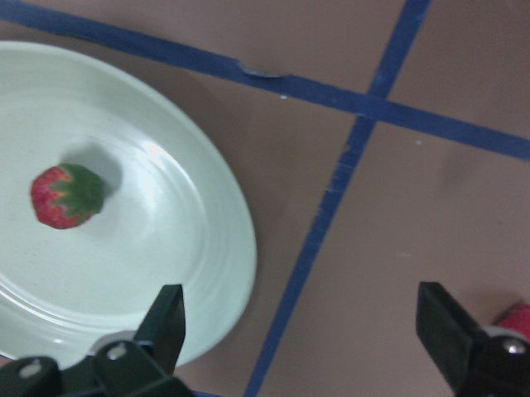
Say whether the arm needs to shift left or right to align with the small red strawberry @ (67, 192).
left
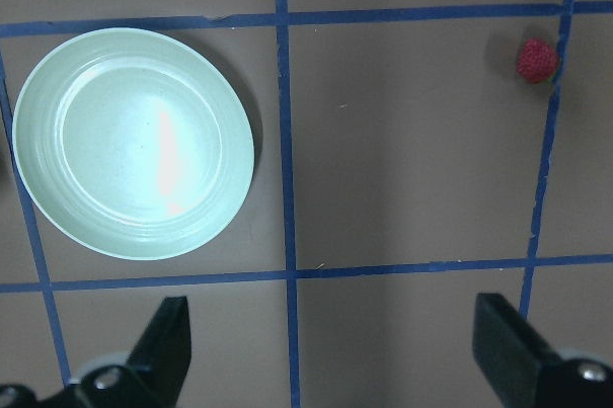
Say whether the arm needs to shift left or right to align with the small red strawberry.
right
